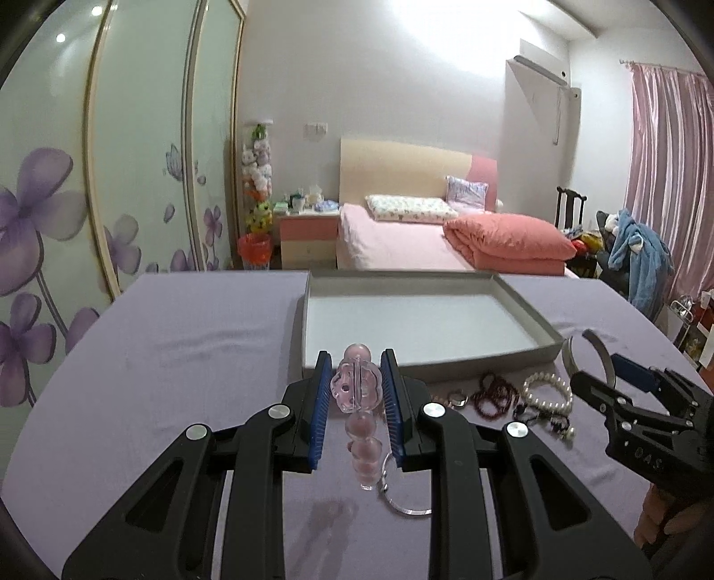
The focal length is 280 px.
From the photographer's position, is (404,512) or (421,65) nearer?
(404,512)

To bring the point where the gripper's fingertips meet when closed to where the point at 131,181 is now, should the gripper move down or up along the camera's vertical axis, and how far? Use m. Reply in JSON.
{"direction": "up", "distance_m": 0.450}

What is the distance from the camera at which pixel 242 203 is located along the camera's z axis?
2.03 meters

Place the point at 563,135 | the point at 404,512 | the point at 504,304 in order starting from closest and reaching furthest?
the point at 404,512 < the point at 504,304 < the point at 563,135

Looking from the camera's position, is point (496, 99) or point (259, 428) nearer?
point (259, 428)

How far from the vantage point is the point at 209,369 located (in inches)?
10.29

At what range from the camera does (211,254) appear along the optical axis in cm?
164.8

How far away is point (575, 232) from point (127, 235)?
124.55 inches

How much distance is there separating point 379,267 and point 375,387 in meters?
1.15

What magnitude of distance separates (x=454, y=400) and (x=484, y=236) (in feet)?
3.86

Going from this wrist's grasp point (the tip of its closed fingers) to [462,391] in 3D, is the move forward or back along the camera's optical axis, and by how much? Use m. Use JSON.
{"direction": "forward", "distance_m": 0.128}

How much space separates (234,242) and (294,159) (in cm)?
84.4

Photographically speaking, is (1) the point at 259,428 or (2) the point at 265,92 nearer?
(1) the point at 259,428

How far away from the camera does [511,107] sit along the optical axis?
1.95 metres

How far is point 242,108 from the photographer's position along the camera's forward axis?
5.709ft

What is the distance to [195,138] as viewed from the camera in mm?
1200

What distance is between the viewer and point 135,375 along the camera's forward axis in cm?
22.8

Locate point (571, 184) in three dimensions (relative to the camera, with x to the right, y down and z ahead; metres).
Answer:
(2.504, -1.230, 2.297)

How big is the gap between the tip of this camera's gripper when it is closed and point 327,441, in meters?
0.12

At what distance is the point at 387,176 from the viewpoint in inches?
84.09

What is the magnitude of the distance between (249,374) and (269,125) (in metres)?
2.12

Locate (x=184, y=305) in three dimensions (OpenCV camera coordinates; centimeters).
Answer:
(-26.1, 2.5, 36.1)

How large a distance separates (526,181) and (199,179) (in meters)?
2.93

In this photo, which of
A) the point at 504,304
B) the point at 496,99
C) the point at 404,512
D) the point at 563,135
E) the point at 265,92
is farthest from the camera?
the point at 563,135

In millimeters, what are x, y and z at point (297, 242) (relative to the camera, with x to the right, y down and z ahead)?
(-443, -353, 2031)

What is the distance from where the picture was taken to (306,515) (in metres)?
0.14

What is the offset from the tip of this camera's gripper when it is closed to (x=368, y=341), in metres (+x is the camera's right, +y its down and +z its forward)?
(0.014, 0.028, 0.195)
